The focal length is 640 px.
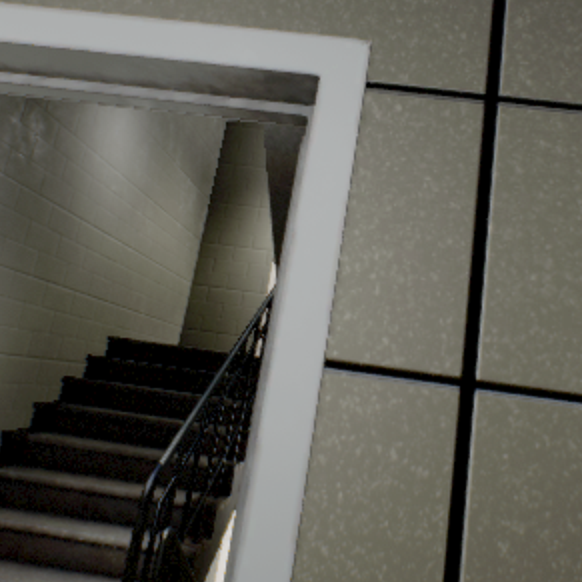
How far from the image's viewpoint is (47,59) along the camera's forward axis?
48.4 inches

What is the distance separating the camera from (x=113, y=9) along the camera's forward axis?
4.01ft

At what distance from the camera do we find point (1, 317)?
4.19 metres

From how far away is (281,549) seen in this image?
3.23ft

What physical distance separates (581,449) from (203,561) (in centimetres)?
317

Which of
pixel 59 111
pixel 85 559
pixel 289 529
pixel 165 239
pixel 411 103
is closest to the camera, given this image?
pixel 289 529

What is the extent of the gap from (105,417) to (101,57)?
12.6 ft

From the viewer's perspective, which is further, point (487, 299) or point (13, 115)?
point (13, 115)

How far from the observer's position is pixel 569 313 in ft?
3.32

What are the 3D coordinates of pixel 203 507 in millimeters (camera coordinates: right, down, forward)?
(-445, 1125, 3777)

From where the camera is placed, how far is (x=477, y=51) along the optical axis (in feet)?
3.62

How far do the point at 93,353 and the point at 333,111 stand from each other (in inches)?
188

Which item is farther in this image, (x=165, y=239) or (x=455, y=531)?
(x=165, y=239)

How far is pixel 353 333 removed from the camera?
1.06 meters

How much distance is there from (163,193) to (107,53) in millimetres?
5247

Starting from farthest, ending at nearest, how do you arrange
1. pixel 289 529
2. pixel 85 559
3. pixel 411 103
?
1. pixel 85 559
2. pixel 411 103
3. pixel 289 529

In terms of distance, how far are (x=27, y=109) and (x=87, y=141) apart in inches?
30.0

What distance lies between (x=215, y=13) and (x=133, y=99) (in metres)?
0.25

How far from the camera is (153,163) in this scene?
19.5 ft

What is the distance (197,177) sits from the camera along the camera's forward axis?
282 inches

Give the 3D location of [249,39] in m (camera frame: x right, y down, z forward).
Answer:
(-0.07, -0.46, 1.12)

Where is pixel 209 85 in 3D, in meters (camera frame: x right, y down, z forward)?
(-0.15, -0.40, 1.21)
